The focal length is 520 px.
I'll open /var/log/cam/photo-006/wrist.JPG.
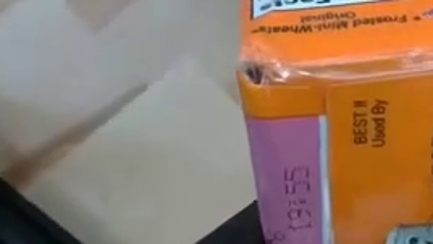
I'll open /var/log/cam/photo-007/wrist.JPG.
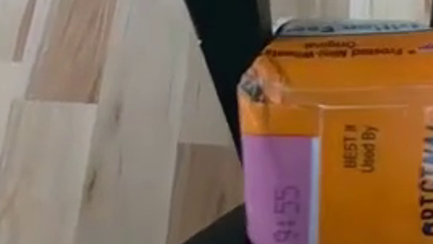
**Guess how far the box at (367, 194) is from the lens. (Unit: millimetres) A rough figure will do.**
It's 80mm away.

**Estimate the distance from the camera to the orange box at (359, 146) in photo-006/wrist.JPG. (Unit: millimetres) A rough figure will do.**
Estimated at 77mm.

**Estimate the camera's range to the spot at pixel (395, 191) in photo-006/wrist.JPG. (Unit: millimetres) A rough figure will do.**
79mm or so.

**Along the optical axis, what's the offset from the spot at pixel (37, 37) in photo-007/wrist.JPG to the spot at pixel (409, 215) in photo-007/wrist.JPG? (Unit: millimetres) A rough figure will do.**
My estimate is -231mm.

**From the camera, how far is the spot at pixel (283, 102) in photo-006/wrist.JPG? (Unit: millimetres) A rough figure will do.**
About 76mm.

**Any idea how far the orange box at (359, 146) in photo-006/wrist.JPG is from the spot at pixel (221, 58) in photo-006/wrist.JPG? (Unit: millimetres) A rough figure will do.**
Around 138mm.

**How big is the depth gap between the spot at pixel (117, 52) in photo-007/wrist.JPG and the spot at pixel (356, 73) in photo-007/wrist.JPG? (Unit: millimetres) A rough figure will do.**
Roughly 220mm.

